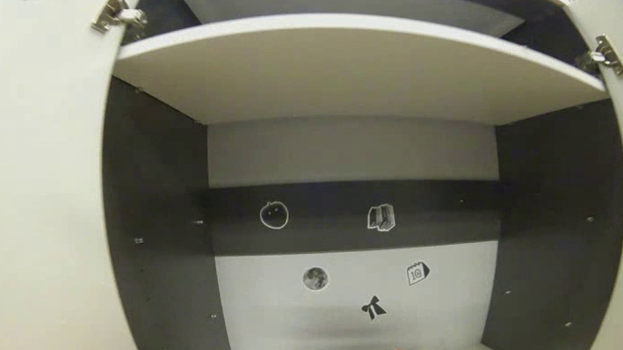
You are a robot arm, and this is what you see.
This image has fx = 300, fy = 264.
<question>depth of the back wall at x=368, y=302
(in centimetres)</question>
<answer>40.8</answer>
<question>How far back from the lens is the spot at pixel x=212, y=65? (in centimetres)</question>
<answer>22.7</answer>
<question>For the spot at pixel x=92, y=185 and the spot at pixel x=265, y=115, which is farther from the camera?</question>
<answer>spot at pixel x=265, y=115</answer>
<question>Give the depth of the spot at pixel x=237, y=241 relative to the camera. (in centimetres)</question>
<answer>40.7</answer>
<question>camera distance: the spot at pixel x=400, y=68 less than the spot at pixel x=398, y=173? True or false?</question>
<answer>True.</answer>
